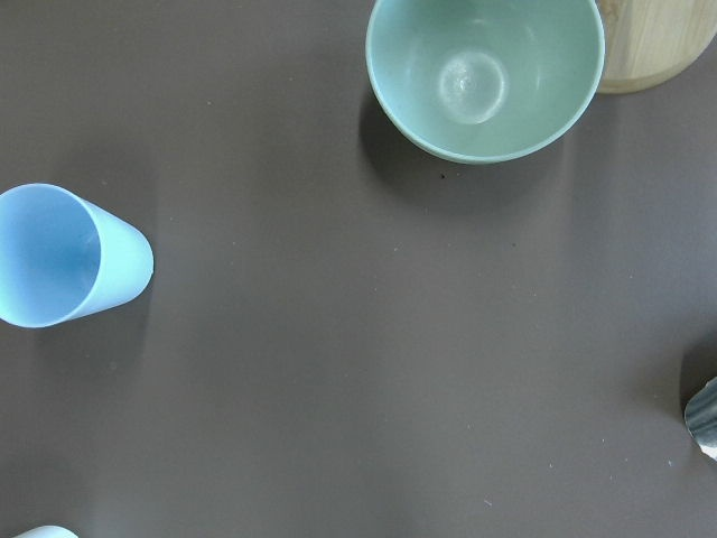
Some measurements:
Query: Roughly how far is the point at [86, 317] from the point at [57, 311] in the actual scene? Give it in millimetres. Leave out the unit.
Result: 47
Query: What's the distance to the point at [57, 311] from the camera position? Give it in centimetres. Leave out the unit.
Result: 31.2
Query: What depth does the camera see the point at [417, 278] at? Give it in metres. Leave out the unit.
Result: 0.346
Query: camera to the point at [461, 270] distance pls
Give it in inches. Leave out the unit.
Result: 13.6
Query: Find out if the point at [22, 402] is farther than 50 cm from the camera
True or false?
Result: false
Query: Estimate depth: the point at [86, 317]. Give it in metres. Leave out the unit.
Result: 0.358
